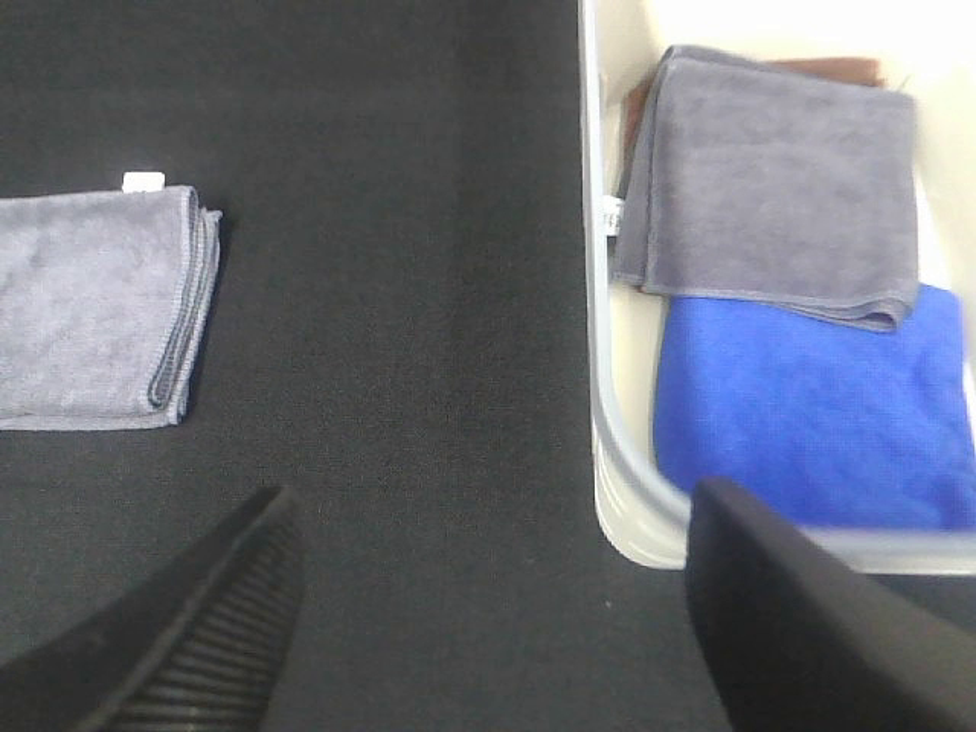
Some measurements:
- the blue towel at (x=816, y=404) side relative to gripper (left/right): right
- sensor-to-grey towel at (x=770, y=182) distance: 0.481 m
- side offset from the fingertips to the grey towel at (x=770, y=182): right: 0.185 m
- tool tip to the blue towel at (x=816, y=404) along axis: 0.275 m
